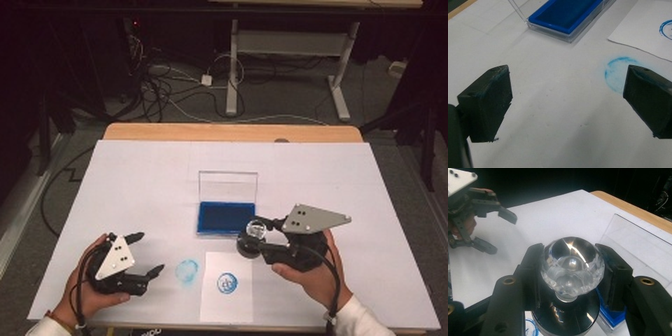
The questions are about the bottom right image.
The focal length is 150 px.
Query: What's the distance from my viewpoint to the spot at 626,286, in mm? Just the number.
Result: 75
Query: Out of the spot at 576,185 and the spot at 613,305, which is closer in?
Result: spot at 613,305
Query: Would the spot at 510,194 be more than 430 millimetres from the camera in this shot? Reply YES or NO.
Result: YES.
Query: Which is at less depth: the spot at 634,210 or the spot at 555,299?
Result: spot at 555,299
